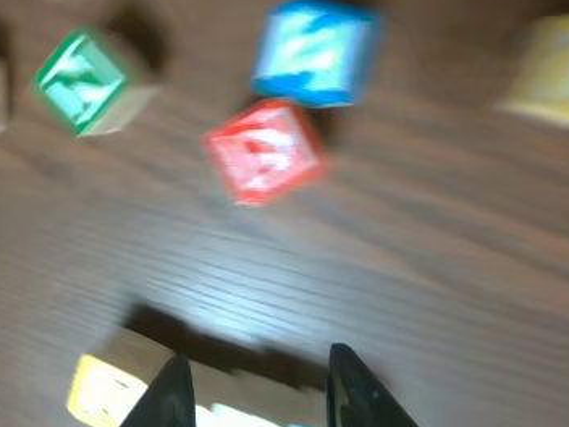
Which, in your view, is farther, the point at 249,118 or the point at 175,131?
the point at 175,131

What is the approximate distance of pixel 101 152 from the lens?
22.3 cm

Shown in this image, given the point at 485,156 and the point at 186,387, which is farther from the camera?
the point at 485,156

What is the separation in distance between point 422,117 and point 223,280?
105mm

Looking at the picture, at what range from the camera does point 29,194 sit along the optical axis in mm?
232

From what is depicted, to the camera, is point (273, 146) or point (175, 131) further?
point (175, 131)

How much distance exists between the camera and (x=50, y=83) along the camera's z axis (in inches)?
7.43

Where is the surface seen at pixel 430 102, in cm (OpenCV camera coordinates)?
(5.4, -4.2, 20.0)

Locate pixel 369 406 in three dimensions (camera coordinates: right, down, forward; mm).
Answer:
(11, 26, 72)

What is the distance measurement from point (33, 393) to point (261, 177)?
0.557ft

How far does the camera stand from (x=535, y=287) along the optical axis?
20.8cm

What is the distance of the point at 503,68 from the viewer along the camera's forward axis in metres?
0.195

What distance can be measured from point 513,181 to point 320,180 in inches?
2.81

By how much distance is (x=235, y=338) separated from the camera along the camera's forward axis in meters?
0.231

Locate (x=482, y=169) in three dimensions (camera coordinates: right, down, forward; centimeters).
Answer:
(7.4, -1.7, 20.2)

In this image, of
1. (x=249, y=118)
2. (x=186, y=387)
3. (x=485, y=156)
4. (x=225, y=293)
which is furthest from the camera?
(x=225, y=293)

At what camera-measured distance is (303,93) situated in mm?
176

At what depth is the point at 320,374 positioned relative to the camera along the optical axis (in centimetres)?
22.8

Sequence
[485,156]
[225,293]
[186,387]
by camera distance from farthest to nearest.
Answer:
[225,293] → [485,156] → [186,387]

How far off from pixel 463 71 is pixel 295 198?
7.9cm

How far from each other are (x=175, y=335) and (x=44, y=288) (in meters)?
0.067

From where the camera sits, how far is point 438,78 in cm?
19.8

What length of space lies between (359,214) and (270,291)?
0.050 meters
